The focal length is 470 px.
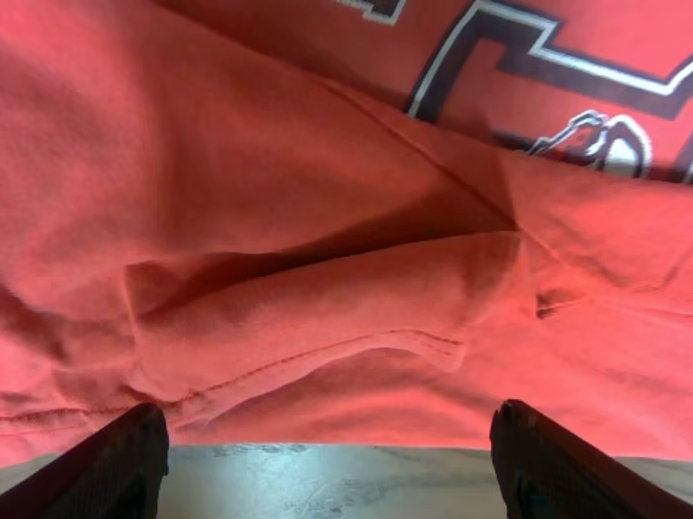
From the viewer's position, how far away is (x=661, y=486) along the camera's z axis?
0.217 m

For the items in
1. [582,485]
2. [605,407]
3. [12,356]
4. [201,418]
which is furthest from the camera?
[605,407]

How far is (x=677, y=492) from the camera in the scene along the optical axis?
220mm

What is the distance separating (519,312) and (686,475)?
0.137 metres

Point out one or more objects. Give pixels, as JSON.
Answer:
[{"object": "folded sleeve", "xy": [342, 325]}]

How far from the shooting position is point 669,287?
16.6 centimetres

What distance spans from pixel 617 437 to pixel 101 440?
0.660 feet

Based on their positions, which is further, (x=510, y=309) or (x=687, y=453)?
(x=687, y=453)

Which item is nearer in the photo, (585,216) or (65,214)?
(65,214)

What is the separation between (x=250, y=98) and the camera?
0.404 ft

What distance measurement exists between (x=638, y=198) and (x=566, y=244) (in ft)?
0.088

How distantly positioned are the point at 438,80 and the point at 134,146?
86 mm

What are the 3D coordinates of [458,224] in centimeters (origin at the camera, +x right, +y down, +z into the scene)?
(3.4, -1.1, 14.6)

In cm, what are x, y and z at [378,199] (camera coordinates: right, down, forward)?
(0.9, -1.8, 13.9)

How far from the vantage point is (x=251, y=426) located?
16.7 centimetres

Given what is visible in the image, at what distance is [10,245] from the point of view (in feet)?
0.412

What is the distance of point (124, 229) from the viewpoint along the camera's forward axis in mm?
127

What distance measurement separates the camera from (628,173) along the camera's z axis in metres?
0.155
